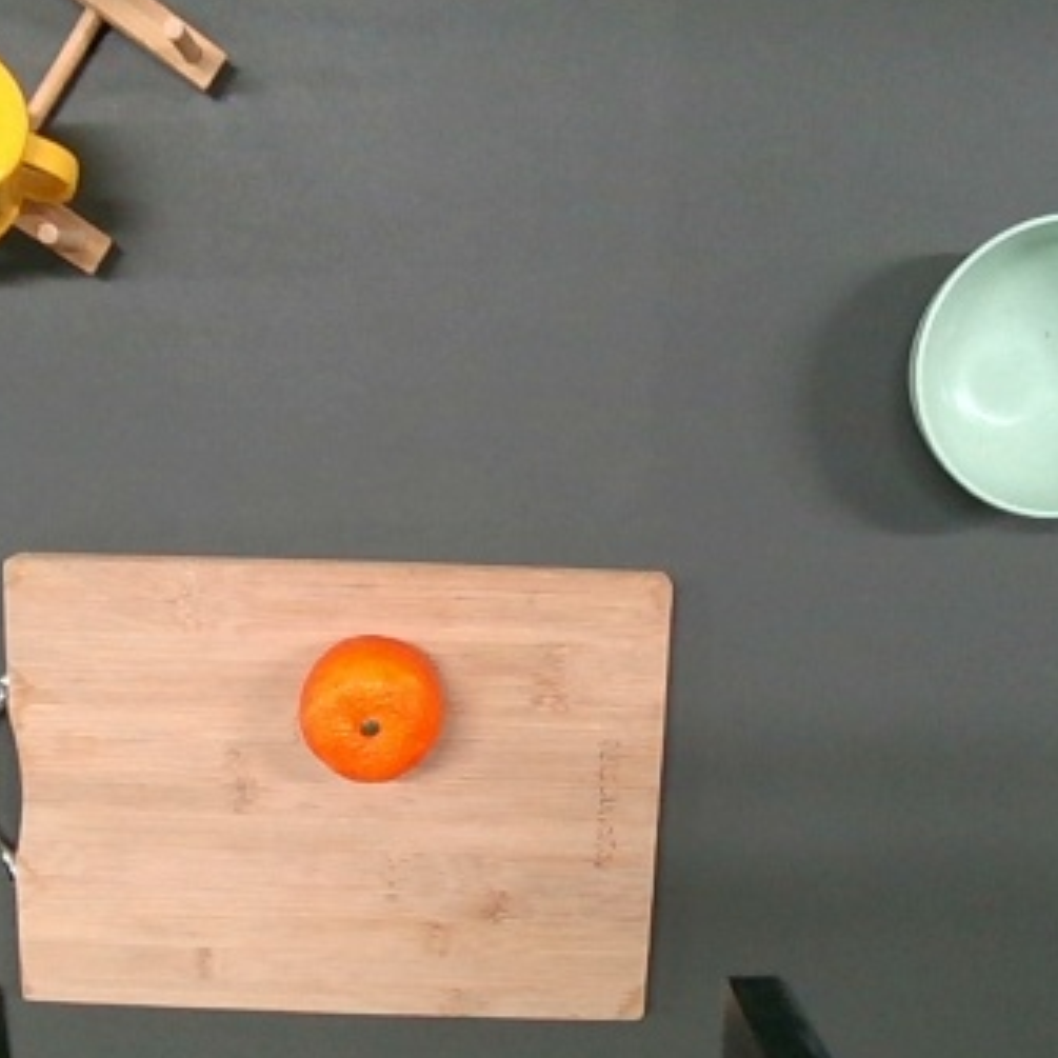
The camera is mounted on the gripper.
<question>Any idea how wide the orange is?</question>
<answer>0.065 metres</answer>
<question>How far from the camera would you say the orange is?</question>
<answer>0.557 metres</answer>
